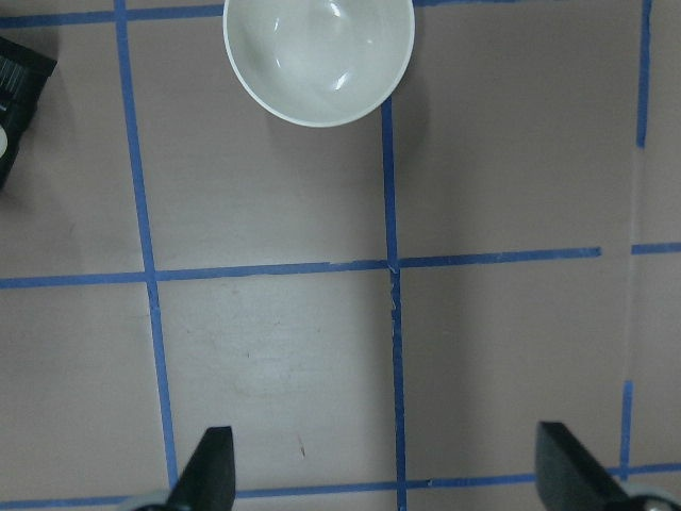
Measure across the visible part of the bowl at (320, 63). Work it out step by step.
Real size ≈ 14.0 cm
Edge pixels: (231, 63), (408, 63)
Size in pixels = 408 - 231 = 177 px
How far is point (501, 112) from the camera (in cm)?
46.4
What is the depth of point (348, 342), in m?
0.499
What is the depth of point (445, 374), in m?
0.508
